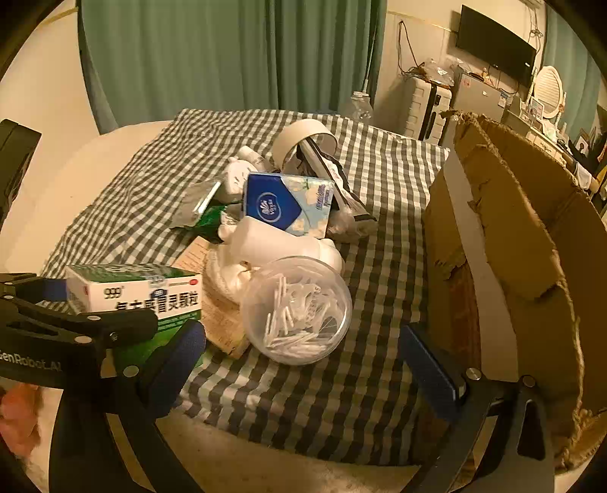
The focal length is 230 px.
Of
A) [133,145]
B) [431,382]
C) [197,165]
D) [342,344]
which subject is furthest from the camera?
[133,145]

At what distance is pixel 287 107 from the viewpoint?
1.806 meters

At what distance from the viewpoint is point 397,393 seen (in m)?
0.154

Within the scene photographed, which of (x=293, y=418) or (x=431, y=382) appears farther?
(x=293, y=418)

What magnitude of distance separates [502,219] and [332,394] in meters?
0.169

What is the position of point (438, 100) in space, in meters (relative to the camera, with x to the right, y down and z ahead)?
(0.857, -0.978, 1.059)

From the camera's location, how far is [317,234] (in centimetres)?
20.8

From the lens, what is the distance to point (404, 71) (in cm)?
125.3

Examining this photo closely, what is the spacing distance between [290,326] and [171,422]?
136 mm

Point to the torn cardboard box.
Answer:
(512, 235)

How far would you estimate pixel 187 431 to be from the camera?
0.420ft

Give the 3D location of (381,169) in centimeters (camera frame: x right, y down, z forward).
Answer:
(12.1, -13.0, 32.9)

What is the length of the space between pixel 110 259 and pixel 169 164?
0.208 metres

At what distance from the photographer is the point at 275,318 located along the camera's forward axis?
137 mm

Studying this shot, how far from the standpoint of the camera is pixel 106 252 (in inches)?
9.16

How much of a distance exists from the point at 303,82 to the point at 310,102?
207mm

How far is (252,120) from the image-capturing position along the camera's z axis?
0.395 metres

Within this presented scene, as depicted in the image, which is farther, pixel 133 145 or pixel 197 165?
pixel 133 145
